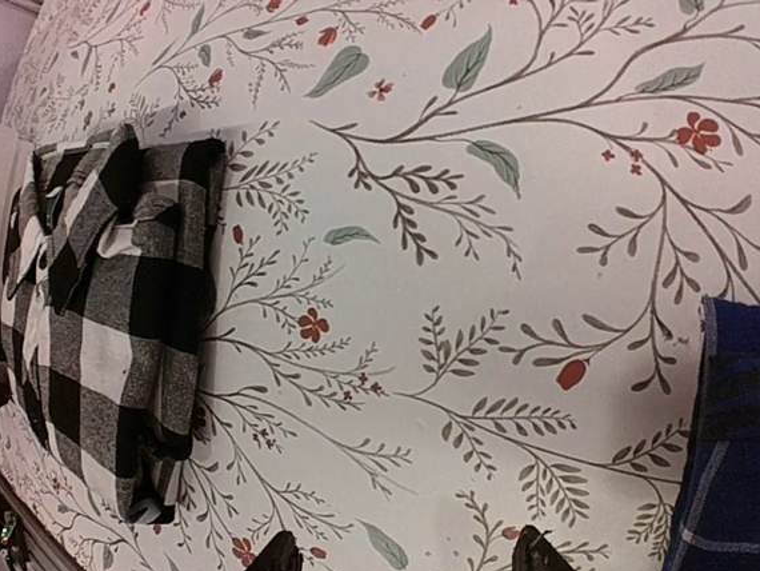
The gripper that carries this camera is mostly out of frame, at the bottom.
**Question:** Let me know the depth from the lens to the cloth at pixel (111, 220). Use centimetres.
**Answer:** 18.3 cm

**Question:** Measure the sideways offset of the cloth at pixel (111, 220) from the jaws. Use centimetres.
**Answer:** 13.7 cm to the left

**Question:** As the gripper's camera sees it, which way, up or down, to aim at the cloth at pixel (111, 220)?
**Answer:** up

